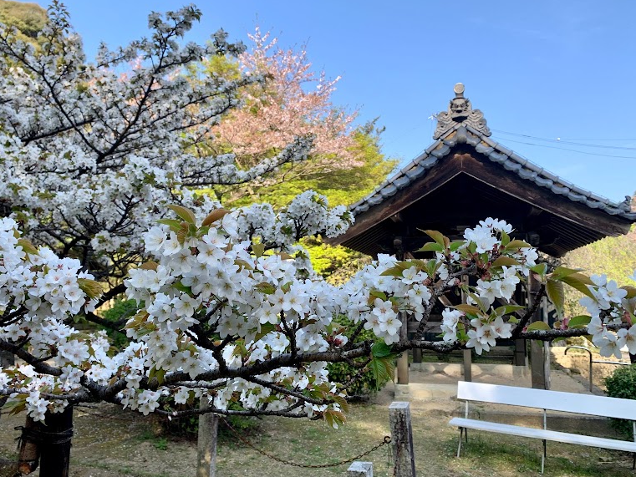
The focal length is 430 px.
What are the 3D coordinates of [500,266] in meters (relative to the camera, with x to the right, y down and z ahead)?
(0.55, 0.08, 1.31)

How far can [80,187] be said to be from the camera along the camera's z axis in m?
3.81

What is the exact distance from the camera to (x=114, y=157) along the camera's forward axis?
18.2 ft

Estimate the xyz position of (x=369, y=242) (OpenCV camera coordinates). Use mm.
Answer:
(910, 73, 7567)

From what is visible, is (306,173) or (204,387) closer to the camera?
(204,387)

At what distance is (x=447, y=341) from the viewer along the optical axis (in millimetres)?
1321

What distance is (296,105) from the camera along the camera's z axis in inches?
565

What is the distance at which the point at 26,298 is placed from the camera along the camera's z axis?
5.43ft

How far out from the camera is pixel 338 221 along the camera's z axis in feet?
12.2

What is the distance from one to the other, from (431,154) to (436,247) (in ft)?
15.2

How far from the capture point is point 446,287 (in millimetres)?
1400

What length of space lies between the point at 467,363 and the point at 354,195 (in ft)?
25.5

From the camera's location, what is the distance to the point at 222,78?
18.8ft

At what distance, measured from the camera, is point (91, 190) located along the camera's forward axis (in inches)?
145

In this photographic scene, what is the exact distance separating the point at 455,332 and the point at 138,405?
203 cm

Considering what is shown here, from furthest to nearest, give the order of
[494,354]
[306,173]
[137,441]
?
[306,173]
[494,354]
[137,441]

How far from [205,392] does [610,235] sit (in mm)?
4905

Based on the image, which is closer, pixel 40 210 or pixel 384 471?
pixel 40 210

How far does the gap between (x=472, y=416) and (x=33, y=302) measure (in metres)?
5.85

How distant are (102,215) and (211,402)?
1985 millimetres

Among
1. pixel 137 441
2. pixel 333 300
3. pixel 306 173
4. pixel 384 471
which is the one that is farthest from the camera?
pixel 306 173

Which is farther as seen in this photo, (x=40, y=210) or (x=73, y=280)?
(x=40, y=210)

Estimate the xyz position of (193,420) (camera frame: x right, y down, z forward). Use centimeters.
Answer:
(-150, 219, 519)
